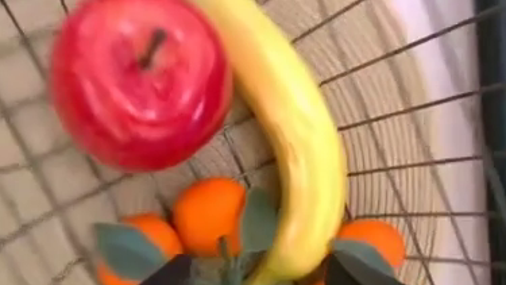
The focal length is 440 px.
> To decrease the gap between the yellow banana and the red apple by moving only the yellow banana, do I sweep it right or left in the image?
left
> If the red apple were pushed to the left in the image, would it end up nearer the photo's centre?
no
